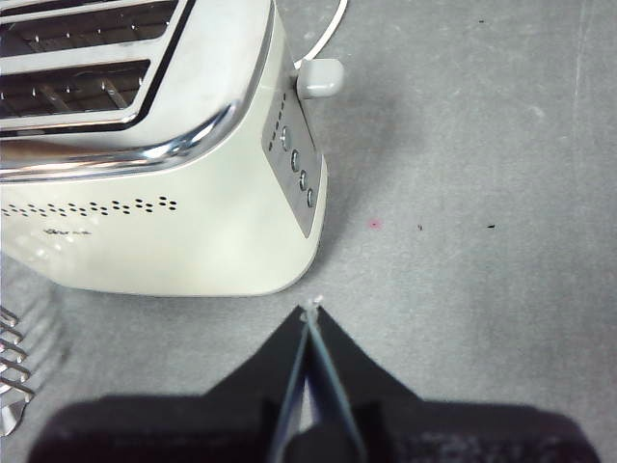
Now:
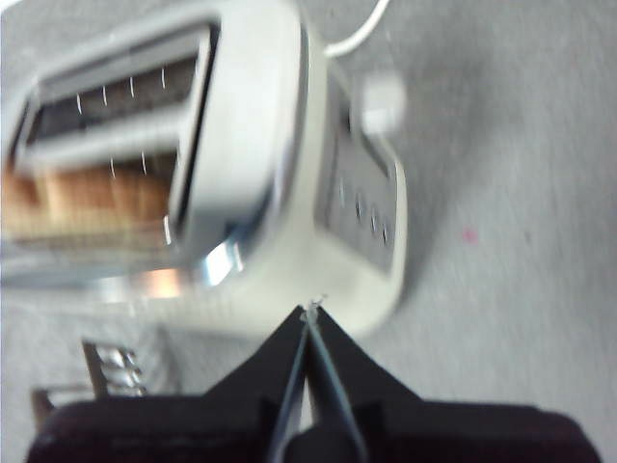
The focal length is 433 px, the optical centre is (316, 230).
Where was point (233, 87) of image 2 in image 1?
[207, 28]
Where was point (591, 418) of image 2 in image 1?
[459, 371]
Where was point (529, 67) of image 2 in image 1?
[431, 106]
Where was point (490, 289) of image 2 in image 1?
[386, 268]
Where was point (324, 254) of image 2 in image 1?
[261, 182]
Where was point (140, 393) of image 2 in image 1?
[21, 359]
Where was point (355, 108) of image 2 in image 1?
[302, 79]
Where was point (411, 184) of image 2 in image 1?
[330, 182]
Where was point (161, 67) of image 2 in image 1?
[136, 13]
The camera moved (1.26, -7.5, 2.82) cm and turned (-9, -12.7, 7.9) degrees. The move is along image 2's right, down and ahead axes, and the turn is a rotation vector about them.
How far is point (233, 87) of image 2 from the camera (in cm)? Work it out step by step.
In image 1: (207, 28)
Lens distortion: small
Without the rotation = (207, 28) rotated by (9, 12.7, -7.9) degrees = (267, -40)
Parallax in y = -40 - 87 = -127 px
Pixels from centre = -40 - 230 = -270 px
Depth = (focal length · move down - pixels from centre · move ahead) / parallax = (433 · (-7.5) - (-270) · 2.82) / (-127) = (-3247.5 - (-761.4)) / (-127) = -2486.1 / (-127) = 19.6 cm
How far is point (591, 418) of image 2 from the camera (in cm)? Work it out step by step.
In image 1: (459, 371)
Lens distortion: small
Without the rotation = (459, 371) rotated by (9, 12.7, -7.9) degrees = (583, 281)
Parallax in y = 281 - 418 = -137 px
Pixels from centre = 281 - 230 = 51 px
Depth = (focal length · move down - pixels from centre · move ahead) / parallax = (433 · (-7.5) - 51 · 2.82) / (-137) = (-3247.5 - 143.82) / (-137) = -3391.32 / (-137) = 24.8 cm
